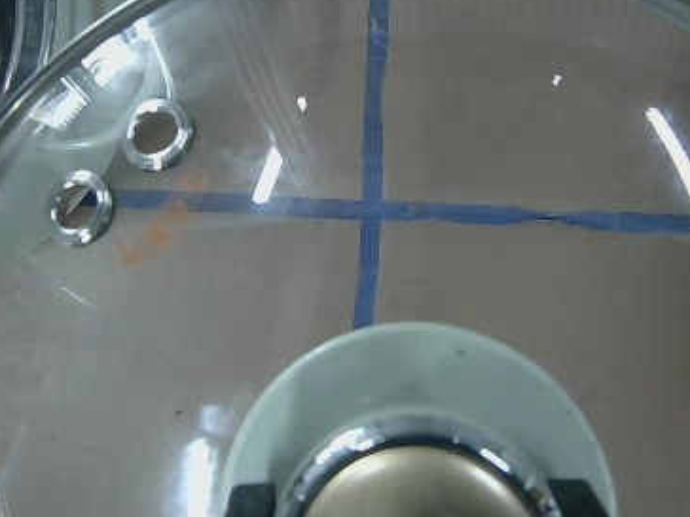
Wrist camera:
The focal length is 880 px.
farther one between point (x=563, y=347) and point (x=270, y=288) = point (x=563, y=347)
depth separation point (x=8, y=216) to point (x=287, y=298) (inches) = 7.1
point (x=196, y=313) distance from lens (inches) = 13.0
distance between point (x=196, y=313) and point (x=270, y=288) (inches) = 1.9
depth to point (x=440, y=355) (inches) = 6.1
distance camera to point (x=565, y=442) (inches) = 5.9
